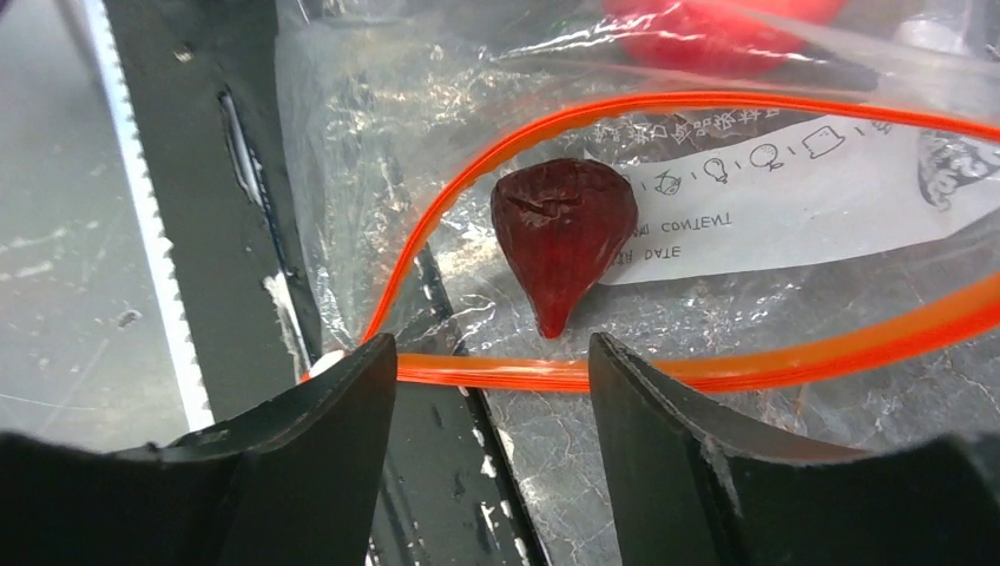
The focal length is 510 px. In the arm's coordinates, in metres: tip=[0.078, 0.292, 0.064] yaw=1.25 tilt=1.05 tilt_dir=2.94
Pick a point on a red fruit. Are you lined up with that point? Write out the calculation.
Red fruit: at (564, 206)
Going straight down, the gripper lands at: (522, 347)
Error right in the image ≈ 0.020 m
Error up in the image ≈ 0.045 m
Image right, in the arm's axes = (cos(yaw), sin(yaw)) = (cos(1.25), sin(1.25)) = (0.315, 0.949)
Image up, in the arm's axes = (-sin(yaw), cos(yaw)) = (-0.949, 0.315)
Move = error right × image right + error up × image up = 0.020 × (0.315, 0.949) + 0.045 × (-0.949, 0.315) = (-0.036, 0.033) m
New position = tip + move = (0.078, 0.292) + (-0.036, 0.033) = (0.042, 0.325) m
Length of the move = √((-0.036)² + 0.033²) = 0.049 m
Lined up (within 0.02 m)? 0.049 ≥ 0.02, so no
